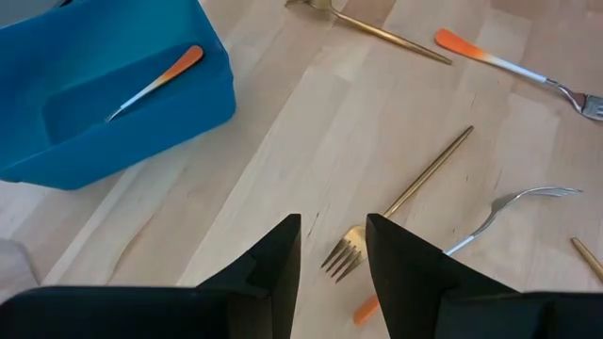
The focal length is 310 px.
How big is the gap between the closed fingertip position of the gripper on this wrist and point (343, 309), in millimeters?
143

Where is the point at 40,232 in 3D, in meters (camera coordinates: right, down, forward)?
(-0.216, 0.049, 0.247)

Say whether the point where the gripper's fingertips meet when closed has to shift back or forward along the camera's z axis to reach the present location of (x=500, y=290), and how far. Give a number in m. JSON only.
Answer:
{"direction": "back", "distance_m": 0.052}

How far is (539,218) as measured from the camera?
0.246 m

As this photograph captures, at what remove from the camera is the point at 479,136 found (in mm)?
272

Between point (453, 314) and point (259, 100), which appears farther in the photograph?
point (259, 100)

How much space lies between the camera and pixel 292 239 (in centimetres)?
8.2

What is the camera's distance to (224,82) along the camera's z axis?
23.7cm

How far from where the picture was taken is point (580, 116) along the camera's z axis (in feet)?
0.911

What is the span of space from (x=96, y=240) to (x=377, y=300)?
0.226 meters

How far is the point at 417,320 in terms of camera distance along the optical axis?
68 millimetres

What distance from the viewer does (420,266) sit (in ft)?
0.220

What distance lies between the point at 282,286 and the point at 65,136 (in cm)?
30.5

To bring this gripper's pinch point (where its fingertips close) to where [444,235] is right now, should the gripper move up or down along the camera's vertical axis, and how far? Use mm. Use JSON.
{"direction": "down", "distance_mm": 31}

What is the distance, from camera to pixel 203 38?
29.4 centimetres

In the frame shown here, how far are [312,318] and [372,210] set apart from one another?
0.095 meters

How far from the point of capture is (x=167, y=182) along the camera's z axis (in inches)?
10.26

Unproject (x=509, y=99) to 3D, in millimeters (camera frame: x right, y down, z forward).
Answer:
(193, -69, 285)

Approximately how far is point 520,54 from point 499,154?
0.119 m

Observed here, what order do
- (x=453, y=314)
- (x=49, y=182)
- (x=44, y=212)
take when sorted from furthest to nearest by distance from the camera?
(x=44, y=212), (x=49, y=182), (x=453, y=314)

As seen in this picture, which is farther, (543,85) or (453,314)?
(543,85)

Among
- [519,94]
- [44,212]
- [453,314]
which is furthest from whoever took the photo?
[519,94]

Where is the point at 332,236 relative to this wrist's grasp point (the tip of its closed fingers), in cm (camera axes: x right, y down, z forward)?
(1.2, 3.2, 13.3)

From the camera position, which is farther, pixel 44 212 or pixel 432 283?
pixel 44 212

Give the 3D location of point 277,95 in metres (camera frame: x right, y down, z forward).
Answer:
(-0.026, -0.073, 0.289)

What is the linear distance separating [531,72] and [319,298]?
11.57 inches

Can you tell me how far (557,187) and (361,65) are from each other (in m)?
0.201
